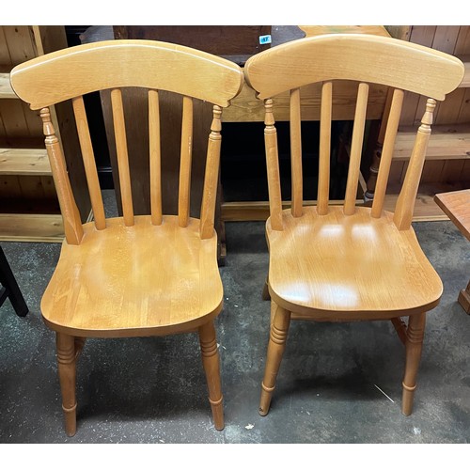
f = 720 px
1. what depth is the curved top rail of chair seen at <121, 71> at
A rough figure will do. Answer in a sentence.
The depth of the curved top rail of chair seen at <121, 71> is 1.5 metres.
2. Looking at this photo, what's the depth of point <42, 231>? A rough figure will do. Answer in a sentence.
The z-distance from the camera to point <42, 231> is 2.3 metres.
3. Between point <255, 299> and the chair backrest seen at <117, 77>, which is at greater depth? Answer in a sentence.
Of point <255, 299> and the chair backrest seen at <117, 77>, the camera is farther from point <255, 299>.
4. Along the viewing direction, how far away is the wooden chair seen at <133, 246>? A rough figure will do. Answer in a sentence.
In camera coordinates, the wooden chair seen at <133, 246> has a depth of 1.7 metres.
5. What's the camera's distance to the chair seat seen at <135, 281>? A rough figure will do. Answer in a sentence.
From the viewpoint of this photo, the chair seat seen at <135, 281> is 1.6 metres away.
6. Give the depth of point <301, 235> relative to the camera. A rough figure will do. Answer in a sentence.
Along the camera's viewing axis, point <301, 235> is 1.7 metres out.
